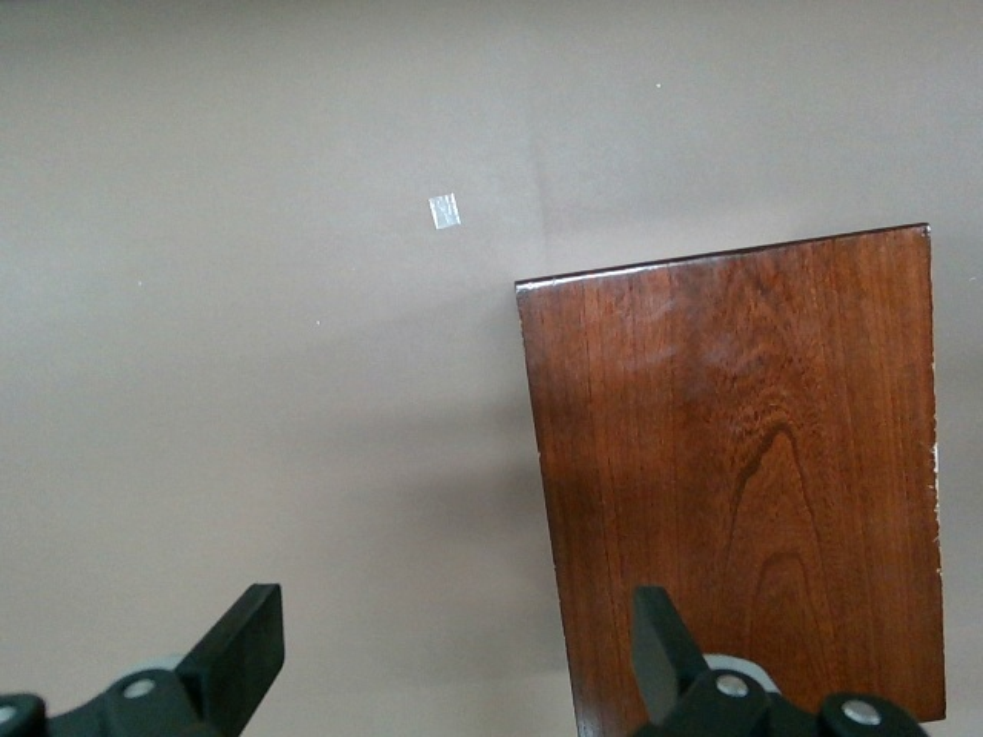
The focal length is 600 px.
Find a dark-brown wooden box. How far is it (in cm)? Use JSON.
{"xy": [736, 462], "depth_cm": 38.5}
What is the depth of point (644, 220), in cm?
56.5
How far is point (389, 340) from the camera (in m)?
0.592
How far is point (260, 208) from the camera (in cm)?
57.6
